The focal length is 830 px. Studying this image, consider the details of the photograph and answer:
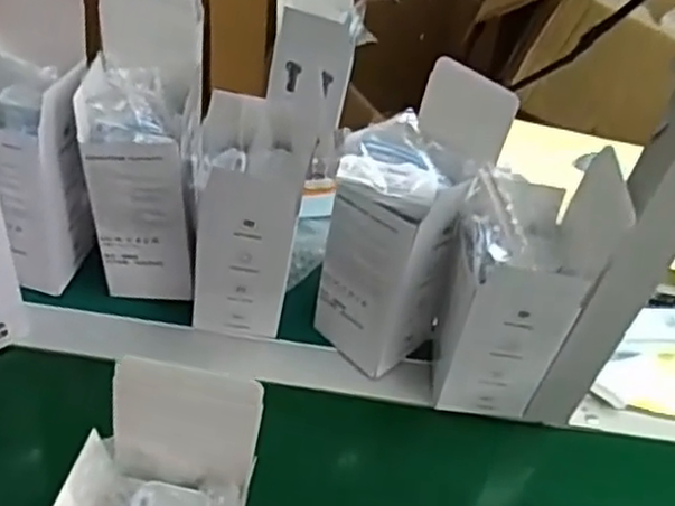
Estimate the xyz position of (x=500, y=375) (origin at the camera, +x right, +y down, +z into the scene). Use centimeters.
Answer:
(12.1, 9.1, 62.0)

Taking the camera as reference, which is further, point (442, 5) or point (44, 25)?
point (442, 5)

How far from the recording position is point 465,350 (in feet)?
1.989

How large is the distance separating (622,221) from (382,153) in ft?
0.556

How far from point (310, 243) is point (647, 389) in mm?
308

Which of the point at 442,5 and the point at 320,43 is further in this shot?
the point at 442,5

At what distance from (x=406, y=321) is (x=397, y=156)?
0.148 m

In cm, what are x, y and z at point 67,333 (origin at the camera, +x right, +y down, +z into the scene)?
(-21.9, 6.5, 66.2)

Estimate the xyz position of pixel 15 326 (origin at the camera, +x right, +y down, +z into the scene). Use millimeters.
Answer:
(-250, 57, 630)

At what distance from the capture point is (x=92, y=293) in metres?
0.693

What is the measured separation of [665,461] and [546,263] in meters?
0.682

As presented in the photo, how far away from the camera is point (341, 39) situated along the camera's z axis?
0.726 metres

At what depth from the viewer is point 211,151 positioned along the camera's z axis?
2.013 ft

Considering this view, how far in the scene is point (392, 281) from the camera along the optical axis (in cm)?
61.2

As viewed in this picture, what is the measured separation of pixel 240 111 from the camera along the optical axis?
0.586 metres

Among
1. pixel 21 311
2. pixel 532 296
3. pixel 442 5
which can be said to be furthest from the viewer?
pixel 442 5

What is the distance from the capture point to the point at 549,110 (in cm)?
121.2

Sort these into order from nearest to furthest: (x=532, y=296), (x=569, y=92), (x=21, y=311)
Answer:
(x=532, y=296) → (x=21, y=311) → (x=569, y=92)

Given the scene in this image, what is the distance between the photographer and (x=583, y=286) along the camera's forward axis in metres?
0.528

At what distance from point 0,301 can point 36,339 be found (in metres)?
0.060

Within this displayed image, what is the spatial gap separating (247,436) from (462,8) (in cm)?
156.2

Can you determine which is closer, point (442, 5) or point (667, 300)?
point (667, 300)

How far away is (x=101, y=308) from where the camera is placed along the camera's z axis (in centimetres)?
69.5
